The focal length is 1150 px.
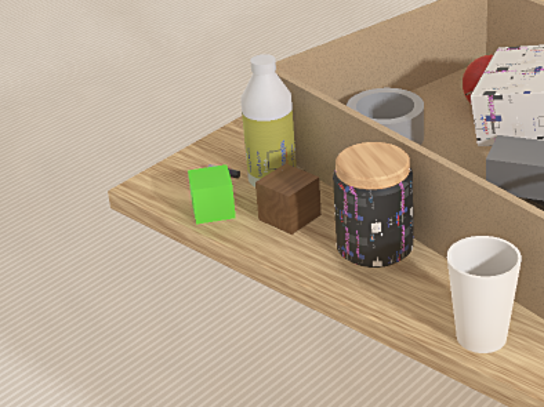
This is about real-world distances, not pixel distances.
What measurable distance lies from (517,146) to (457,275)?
265 mm

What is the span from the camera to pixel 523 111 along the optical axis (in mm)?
1308

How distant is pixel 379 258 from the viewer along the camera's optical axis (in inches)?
49.90

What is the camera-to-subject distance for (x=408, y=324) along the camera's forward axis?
1.193 metres

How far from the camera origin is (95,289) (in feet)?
8.652

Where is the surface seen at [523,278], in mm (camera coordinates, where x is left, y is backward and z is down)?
(-260, -1186, 77)

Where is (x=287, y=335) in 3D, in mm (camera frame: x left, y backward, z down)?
(-34, -2446, 281)

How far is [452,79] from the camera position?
1.650 m

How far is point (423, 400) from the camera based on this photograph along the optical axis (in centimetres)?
224.8

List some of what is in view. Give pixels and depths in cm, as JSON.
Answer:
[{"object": "bottle", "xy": [267, 120], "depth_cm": 138.3}, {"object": "cup", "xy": [482, 294], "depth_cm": 109.8}, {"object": "block", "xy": [528, 166], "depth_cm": 127.5}]

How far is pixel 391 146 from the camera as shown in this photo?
1270mm

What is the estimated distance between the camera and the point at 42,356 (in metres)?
2.446
